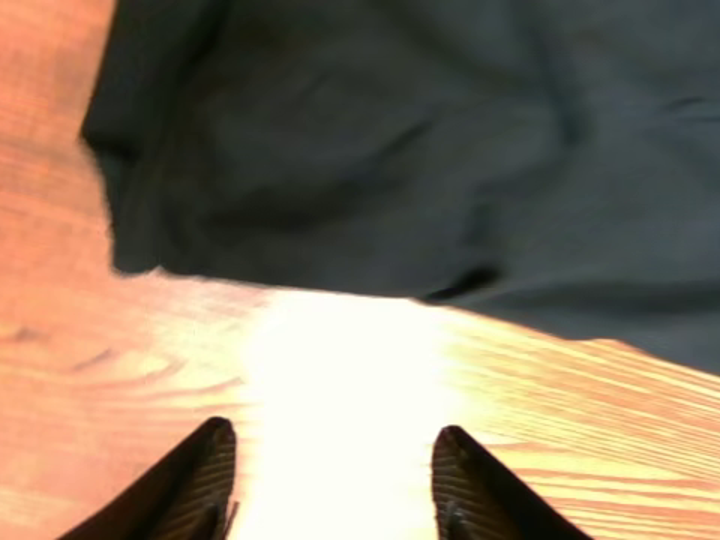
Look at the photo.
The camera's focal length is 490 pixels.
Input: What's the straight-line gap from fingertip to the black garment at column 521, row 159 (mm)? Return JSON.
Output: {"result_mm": 133}
